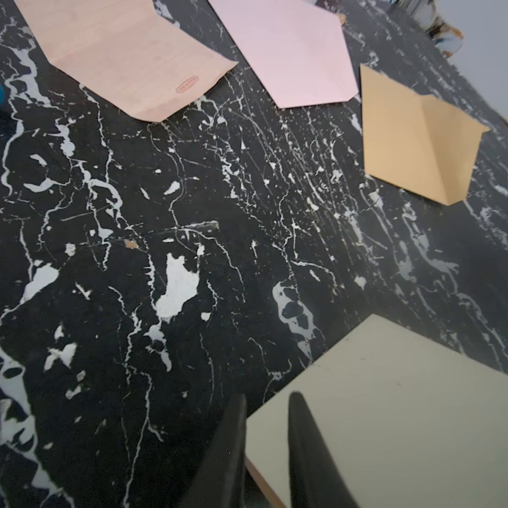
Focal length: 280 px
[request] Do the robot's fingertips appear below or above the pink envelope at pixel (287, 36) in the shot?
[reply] Below.
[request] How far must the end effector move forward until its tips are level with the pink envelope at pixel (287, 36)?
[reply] 39.1 centimetres.
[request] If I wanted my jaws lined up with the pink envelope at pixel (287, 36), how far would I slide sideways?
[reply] Right 2.5 centimetres.
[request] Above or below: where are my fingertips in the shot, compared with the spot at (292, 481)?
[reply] Above.
